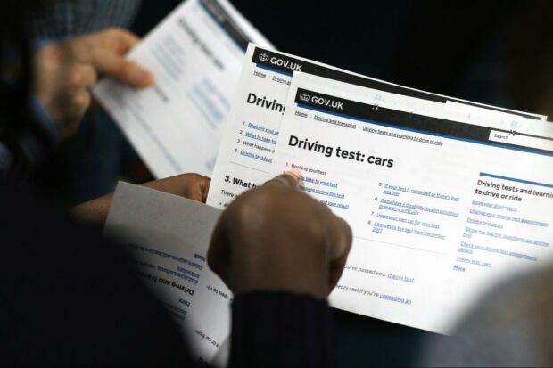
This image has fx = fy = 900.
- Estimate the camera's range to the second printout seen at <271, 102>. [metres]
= 0.844
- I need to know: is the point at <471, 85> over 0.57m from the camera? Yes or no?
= Yes.
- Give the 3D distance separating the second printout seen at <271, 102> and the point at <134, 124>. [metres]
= 0.263
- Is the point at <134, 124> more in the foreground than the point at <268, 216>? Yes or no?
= No.
